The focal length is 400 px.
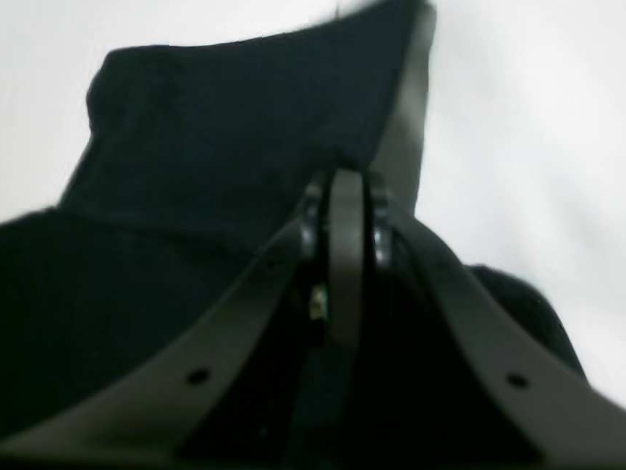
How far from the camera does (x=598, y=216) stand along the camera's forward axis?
5.79 inches

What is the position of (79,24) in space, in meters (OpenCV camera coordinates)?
(-0.136, -0.123, 0.247)

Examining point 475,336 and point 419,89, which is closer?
point 475,336

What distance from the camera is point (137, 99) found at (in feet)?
0.674

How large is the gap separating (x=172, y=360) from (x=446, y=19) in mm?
178

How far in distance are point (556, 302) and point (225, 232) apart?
146 millimetres

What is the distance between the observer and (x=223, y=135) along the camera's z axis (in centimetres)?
19.0

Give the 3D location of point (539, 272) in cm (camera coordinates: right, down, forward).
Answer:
(9.3, 1.5, 15.4)

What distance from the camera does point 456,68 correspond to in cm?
16.9

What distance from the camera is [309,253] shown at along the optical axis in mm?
94

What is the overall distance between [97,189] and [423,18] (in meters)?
0.177

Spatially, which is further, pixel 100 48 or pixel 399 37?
pixel 100 48

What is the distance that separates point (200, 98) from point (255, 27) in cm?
4.8

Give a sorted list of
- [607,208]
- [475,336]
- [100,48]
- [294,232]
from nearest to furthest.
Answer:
[475,336], [294,232], [607,208], [100,48]

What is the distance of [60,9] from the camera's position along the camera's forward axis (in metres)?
0.253

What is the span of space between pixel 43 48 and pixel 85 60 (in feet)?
0.113

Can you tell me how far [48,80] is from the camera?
0.253 meters

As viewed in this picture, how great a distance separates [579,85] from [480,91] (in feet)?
0.127

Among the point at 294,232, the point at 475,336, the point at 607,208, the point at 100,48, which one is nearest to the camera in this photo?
the point at 475,336

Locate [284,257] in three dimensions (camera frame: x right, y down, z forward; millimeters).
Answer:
(-6, 5, 91)

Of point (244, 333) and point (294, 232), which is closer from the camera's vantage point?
point (244, 333)

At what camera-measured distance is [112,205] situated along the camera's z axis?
209mm

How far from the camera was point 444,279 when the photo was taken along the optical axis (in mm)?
78
